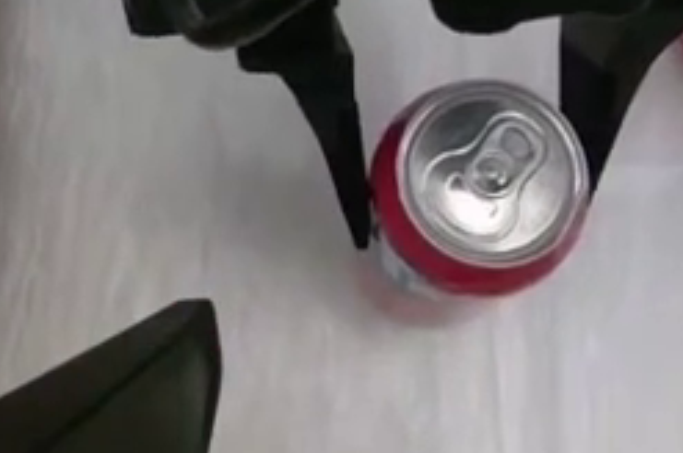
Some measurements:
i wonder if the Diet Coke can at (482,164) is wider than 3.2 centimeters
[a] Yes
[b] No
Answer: [a] Yes
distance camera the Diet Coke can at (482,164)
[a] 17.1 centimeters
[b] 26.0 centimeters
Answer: [b] 26.0 centimeters
